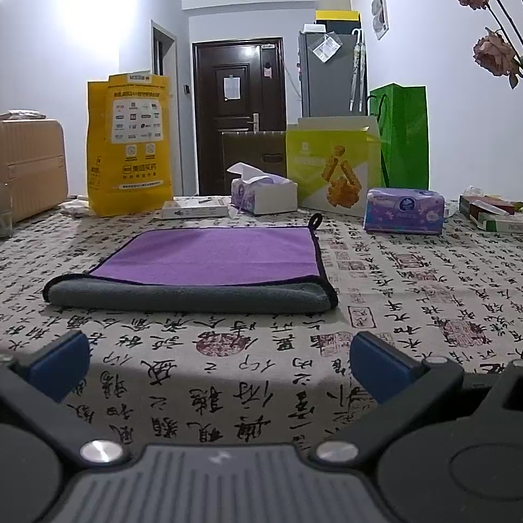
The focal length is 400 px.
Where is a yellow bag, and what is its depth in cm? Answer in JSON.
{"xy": [128, 166], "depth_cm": 82.0}
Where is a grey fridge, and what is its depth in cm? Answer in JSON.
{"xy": [326, 83], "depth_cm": 312.9}
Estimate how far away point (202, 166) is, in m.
5.20
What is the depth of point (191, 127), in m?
5.03
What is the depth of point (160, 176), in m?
0.87
